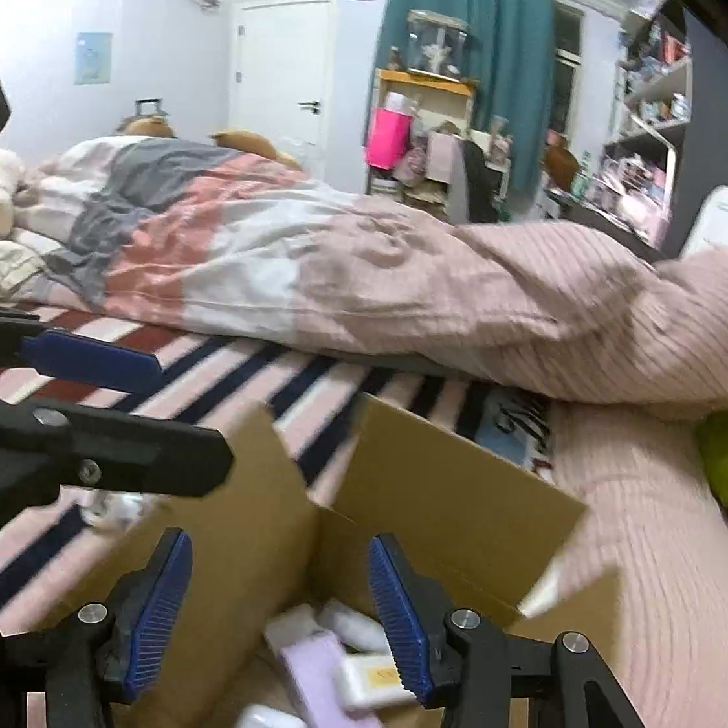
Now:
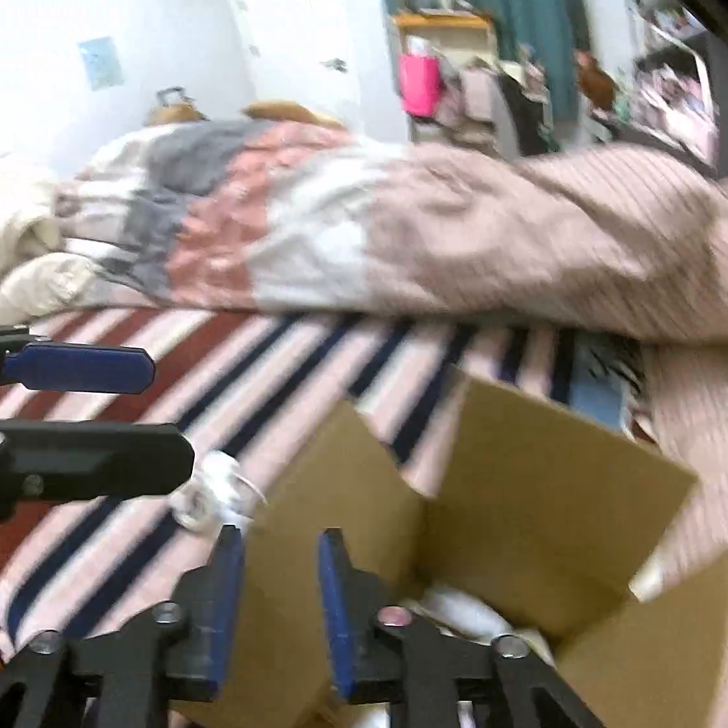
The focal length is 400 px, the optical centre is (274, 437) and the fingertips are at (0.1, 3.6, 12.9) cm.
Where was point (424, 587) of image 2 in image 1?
[321, 604]
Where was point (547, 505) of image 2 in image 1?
[439, 525]
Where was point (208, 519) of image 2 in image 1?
[110, 519]
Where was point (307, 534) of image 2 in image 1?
[218, 540]
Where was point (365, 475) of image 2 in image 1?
[274, 490]
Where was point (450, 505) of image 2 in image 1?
[347, 521]
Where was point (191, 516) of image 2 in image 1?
[96, 514]
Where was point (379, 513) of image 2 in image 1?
[282, 526]
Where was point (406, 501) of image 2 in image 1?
[308, 517]
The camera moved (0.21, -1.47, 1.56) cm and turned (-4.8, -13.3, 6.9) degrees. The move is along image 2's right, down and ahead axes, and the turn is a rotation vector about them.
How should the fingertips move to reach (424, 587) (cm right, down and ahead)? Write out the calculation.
Same point in image 1: (321, 604)
Lens distortion: too large to triangulate
Depth ≈ 24.0 cm
Right of the camera ≈ 10.0 cm
Down from the camera ≈ 10.0 cm
From the fingertips = (right, down, depth) − fingertips = (10.0, 10.0, 24.0) − (0.1, 3.6, 12.9) = (9.9, 6.4, 11.1) cm
Between the fingers? no
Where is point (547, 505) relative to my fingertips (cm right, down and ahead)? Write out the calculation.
Same point in image 1: (439, 525)
Lens distortion: too large to triangulate
Depth ≈ 14.8 cm
Right of the camera ≈ 12.4 cm
Down from the camera ≈ 3.0 cm
From the fingertips = (right, down, depth) − fingertips = (12.4, 3.0, 14.8) − (0.1, 3.6, 12.9) = (12.3, -0.6, 1.9) cm
Between the fingers? no
